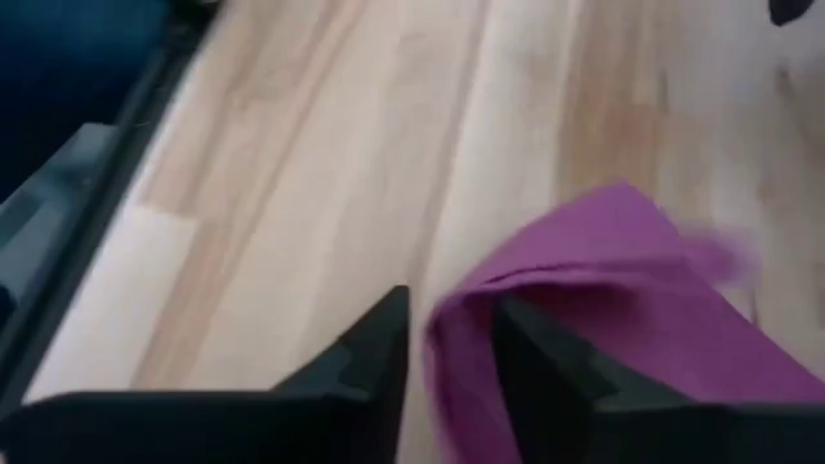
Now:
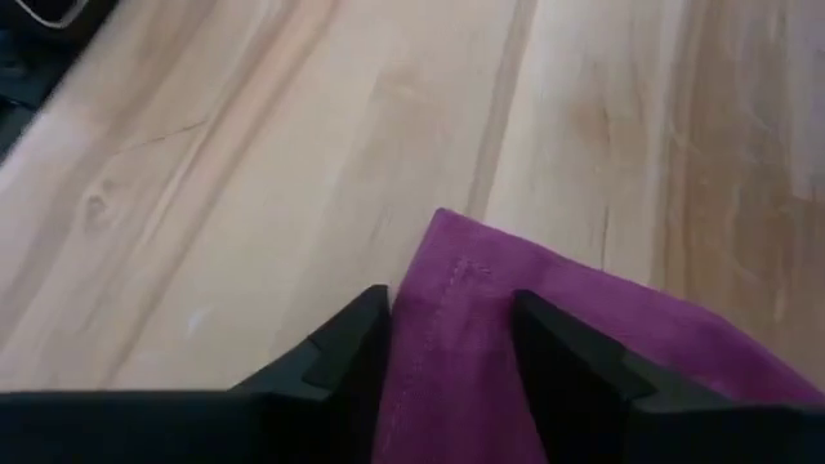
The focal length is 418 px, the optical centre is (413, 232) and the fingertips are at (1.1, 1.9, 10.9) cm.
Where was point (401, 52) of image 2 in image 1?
[413, 23]
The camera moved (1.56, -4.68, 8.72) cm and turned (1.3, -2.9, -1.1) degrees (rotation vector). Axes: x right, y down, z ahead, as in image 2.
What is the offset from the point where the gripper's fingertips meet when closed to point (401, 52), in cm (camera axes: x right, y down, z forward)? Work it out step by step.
In image 1: (413, 23)
Lens distortion: small
Corrected for the turn = (413, 23) rotated by (-1.3, 2.9, 1.1) degrees = (438, 35)
Parallax in x = 438 - 401 = 37 px
Pixels from centre = 438 - 413 = 25 px
Depth = (focal length · move right - pixels from centre · move ahead) / parallax = (418 · 1.56 - 25 · 8.72) / 37 = (652.08 - 218) / 37 = 434.08 / 37 = 11.7 cm
Right of the camera = (x - centre x) · depth / focal length = (401 - 413) · 11.7 / 418 = -0.3 cm
Down from the camera = (y - centre y) · depth / focal length = (52 - 232) · 11.7 / 418 = -5.0 cm
Offset = (right, down, depth) - fingertips = (-0.3, -5.0, 11.7) - (1.1, 1.9, 10.9) = (-1.4, -6.9, 0.8) cm
Between the fingers? no
